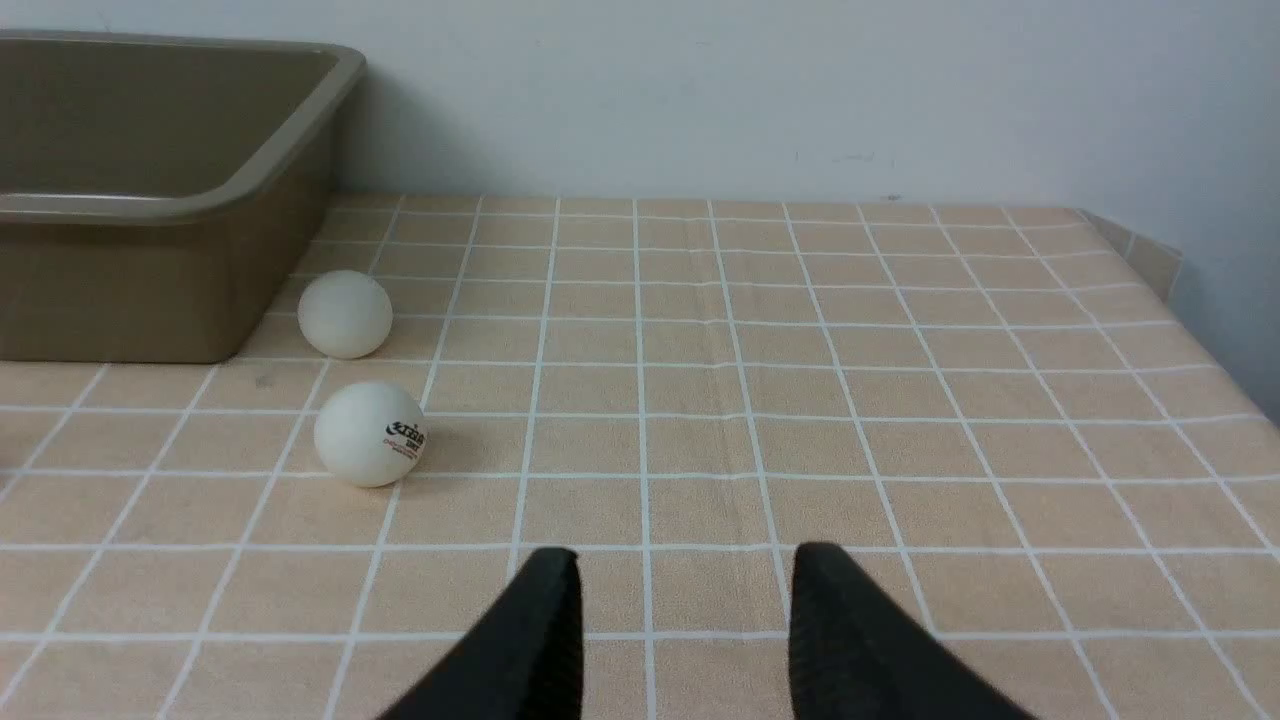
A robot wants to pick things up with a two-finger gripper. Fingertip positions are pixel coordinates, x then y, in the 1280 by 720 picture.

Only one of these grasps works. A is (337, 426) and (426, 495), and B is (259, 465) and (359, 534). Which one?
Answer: A

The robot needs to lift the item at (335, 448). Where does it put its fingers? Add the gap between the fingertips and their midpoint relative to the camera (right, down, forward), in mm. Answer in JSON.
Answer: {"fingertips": [[297, 476], [450, 448]], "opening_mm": 57, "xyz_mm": [-110, 33, 351]}

